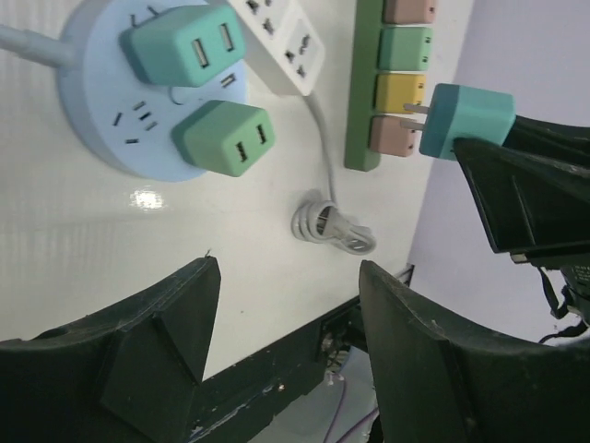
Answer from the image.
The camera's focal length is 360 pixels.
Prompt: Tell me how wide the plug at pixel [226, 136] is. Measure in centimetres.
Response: About 5.5 cm

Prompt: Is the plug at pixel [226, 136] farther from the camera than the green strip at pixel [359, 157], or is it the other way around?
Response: The green strip

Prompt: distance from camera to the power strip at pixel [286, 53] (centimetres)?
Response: About 27.5 cm

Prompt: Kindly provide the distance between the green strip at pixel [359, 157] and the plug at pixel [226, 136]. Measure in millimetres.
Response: About 269 mm

